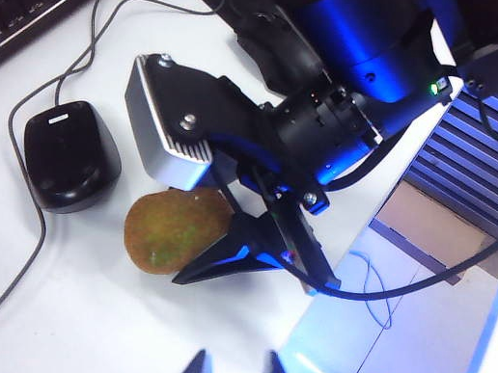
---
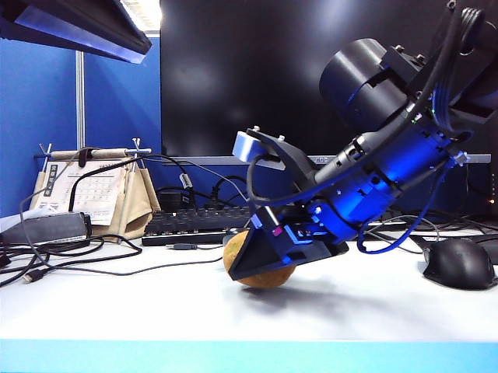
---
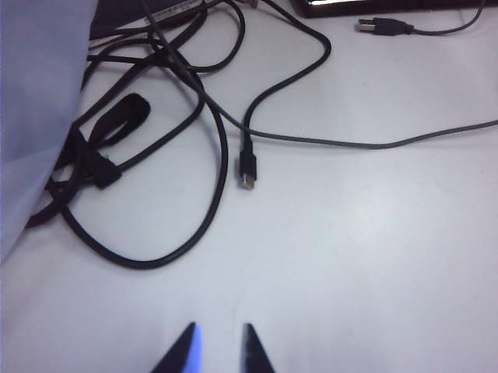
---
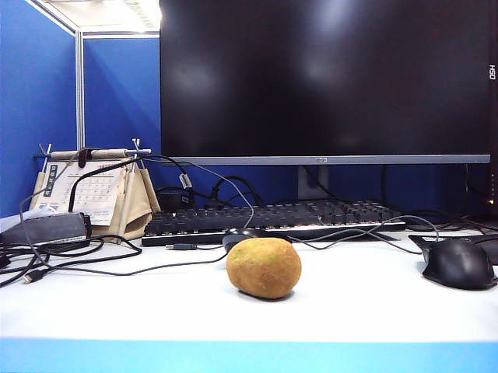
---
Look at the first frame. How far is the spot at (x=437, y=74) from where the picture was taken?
The camera is 21.1 centimetres from the spot at (x=437, y=74).
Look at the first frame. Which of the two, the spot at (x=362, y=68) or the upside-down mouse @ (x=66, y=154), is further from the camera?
It would be the upside-down mouse @ (x=66, y=154).
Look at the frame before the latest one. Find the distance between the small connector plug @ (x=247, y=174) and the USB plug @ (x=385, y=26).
I'd say 19.2 centimetres.
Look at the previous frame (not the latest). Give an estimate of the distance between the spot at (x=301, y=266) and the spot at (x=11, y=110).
Just about 16.8 centimetres.
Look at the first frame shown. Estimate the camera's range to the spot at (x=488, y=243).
Approximately 116.8 centimetres.
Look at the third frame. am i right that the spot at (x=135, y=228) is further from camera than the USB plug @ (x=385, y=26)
No.
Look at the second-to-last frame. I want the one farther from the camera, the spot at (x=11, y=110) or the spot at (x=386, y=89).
Farther: the spot at (x=386, y=89)
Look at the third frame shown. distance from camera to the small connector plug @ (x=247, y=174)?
It's 19.2 centimetres away.
